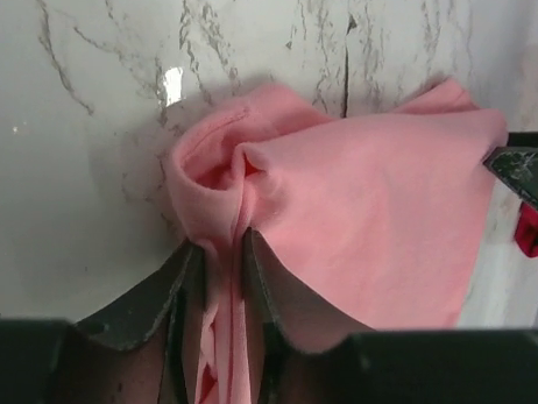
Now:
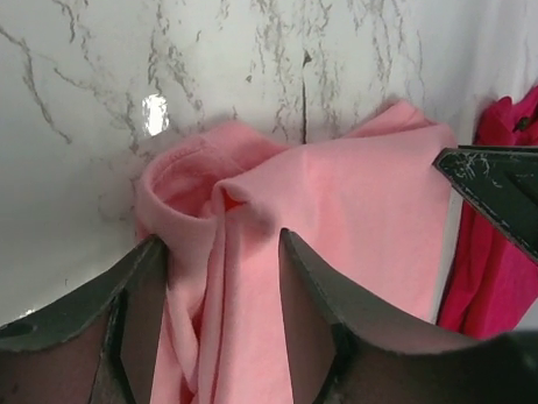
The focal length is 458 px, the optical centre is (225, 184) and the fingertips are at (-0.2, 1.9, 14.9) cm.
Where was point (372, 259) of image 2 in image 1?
[409, 246]
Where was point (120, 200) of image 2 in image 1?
[146, 179]
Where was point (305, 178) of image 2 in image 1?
[346, 153]
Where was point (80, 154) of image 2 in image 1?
[103, 127]
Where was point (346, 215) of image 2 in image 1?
[388, 199]
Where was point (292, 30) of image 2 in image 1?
out of view
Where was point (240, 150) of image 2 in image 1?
[285, 119]
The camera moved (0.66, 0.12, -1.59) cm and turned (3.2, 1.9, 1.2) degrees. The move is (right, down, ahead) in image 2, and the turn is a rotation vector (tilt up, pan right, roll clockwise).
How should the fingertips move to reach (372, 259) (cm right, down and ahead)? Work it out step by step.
Match in image 1: (409, 246)
Lens distortion: small
With the camera's turn undone = (409, 246) rotated by (-3.2, -1.9, -1.2) degrees = (395, 268)
Parallax in x = 395 - 372 = 23 px
Pixels from centre = 395 - 225 = 170 px
Depth = (focal length · move right - pixels from centre · move ahead) / parallax = (458 · 0.66 - 170 · (-1.59)) / 23 = (302.28 - (-270.3)) / 23 = 572.58 / 23 = 24.9 cm
Right of the camera = (x - centre x) · depth / focal length = (372 - 225) · 24.9 / 458 = 8.0 cm
Down from the camera = (y - centre y) · depth / focal length = (259 - 184) · 24.9 / 458 = 4.1 cm
Offset = (right, down, depth) - fingertips = (8.0, 4.1, 24.9) - (-0.2, 1.9, 14.9) = (8.2, 2.2, 10.0) cm
If I closed now, would that point be between the fingertips? no
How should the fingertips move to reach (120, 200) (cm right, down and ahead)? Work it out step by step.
Match in image 1: (146, 179)
Lens distortion: small
With the camera's turn undone = (146, 179) rotated by (-3.2, -1.9, -1.2) degrees = (130, 206)
Parallax in x = 130 - 120 = 10 px
Pixels from centre = 130 - 225 = -95 px
Depth = (focal length · move right - pixels from centre · move ahead) / parallax = (458 · 0.66 - (-95) · (-1.59)) / 10 = (302.28 - 151.05) / 10 = 151.23 / 10 = 15.1 cm
Right of the camera = (x - centre x) · depth / focal length = (120 - 225) · 15.1 / 458 = -3.5 cm
Down from the camera = (y - centre y) · depth / focal length = (200 - 184) · 15.1 / 458 = 0.5 cm
Offset = (right, down, depth) - fingertips = (-3.5, 0.5, 15.1) - (-0.2, 1.9, 14.9) = (-3.3, -1.4, 0.2) cm
If I closed now, would that point be between the fingertips? maybe
